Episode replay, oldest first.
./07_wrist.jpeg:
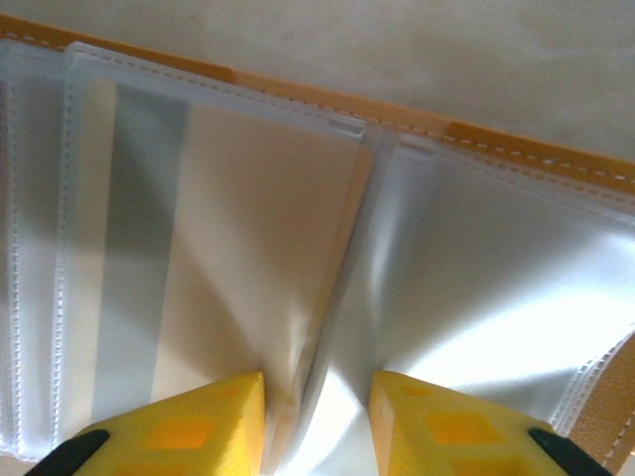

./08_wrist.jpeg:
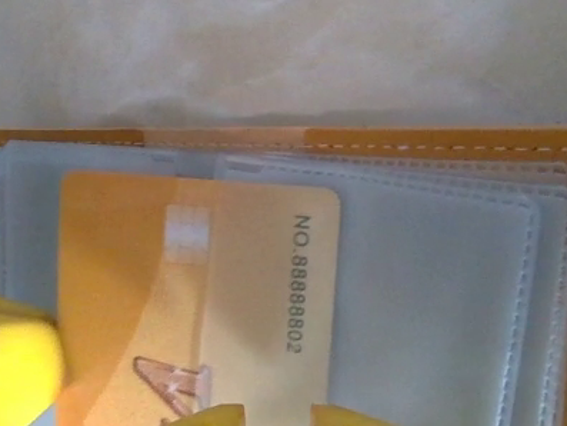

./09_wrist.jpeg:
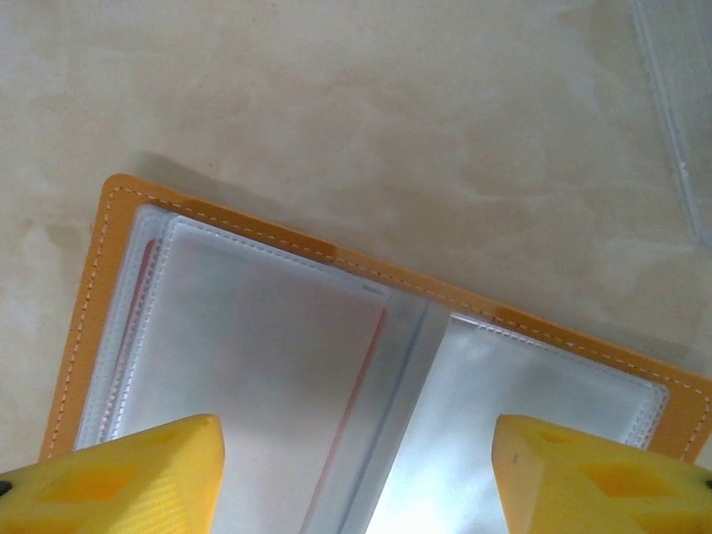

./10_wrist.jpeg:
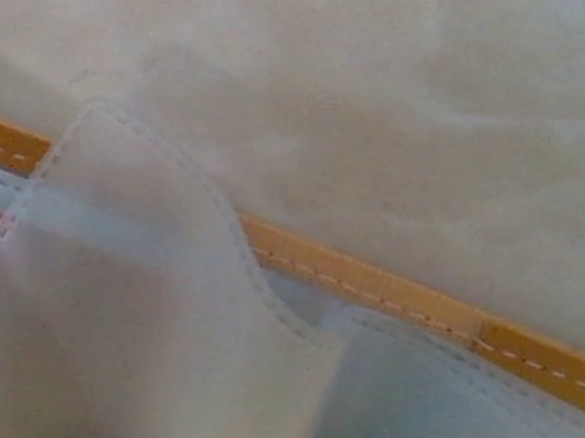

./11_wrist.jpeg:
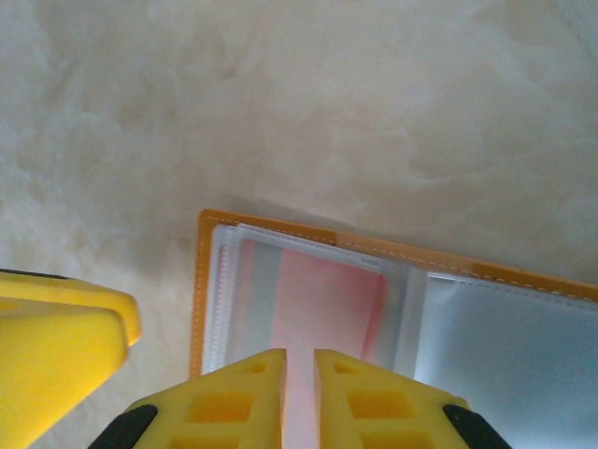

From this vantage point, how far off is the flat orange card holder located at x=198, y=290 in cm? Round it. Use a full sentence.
Seen from the camera, the flat orange card holder located at x=198, y=290 lies at a depth of 16 cm.

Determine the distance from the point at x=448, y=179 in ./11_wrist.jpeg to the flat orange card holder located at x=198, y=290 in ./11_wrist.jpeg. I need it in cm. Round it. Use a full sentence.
From the point at x=448, y=179 in ./11_wrist.jpeg to the flat orange card holder located at x=198, y=290 in ./11_wrist.jpeg it is 11 cm.

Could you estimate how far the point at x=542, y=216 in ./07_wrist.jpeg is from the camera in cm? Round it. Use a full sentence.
The point at x=542, y=216 in ./07_wrist.jpeg has a depth from the camera of 7 cm.

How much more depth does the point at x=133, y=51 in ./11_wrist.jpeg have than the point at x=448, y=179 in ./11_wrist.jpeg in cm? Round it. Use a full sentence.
Relative to the point at x=448, y=179 in ./11_wrist.jpeg, the point at x=133, y=51 in ./11_wrist.jpeg is further back by 8 cm.

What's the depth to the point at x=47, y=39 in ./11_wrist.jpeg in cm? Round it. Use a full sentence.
In camera coordinates, the point at x=47, y=39 in ./11_wrist.jpeg has a depth of 23 cm.

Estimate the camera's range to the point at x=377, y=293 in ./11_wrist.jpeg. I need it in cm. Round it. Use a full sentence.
The point at x=377, y=293 in ./11_wrist.jpeg has a depth from the camera of 11 cm.

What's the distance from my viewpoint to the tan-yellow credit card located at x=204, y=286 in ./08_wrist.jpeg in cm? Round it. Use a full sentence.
The range from the camera to the tan-yellow credit card located at x=204, y=286 in ./08_wrist.jpeg is 11 cm.

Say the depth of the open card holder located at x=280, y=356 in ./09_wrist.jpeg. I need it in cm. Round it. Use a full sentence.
In camera coordinates, the open card holder located at x=280, y=356 in ./09_wrist.jpeg has a depth of 11 cm.

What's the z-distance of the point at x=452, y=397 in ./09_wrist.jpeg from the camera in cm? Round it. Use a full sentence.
The scene depth at the point at x=452, y=397 in ./09_wrist.jpeg is 11 cm.

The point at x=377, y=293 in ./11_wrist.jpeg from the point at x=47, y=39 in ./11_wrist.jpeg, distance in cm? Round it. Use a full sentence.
The distance from the point at x=377, y=293 in ./11_wrist.jpeg to the point at x=47, y=39 in ./11_wrist.jpeg is 26 cm.

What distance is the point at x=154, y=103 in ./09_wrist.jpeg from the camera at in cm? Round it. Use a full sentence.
From where the picture was taken, the point at x=154, y=103 in ./09_wrist.jpeg is about 11 cm away.

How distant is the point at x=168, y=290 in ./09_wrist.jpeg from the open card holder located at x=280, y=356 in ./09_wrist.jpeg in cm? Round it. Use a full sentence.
Measured point to point, the open card holder located at x=280, y=356 in ./09_wrist.jpeg and the point at x=168, y=290 in ./09_wrist.jpeg are 3 cm apart.

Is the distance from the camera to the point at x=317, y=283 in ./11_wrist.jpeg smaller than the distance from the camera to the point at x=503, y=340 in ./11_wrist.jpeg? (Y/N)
N

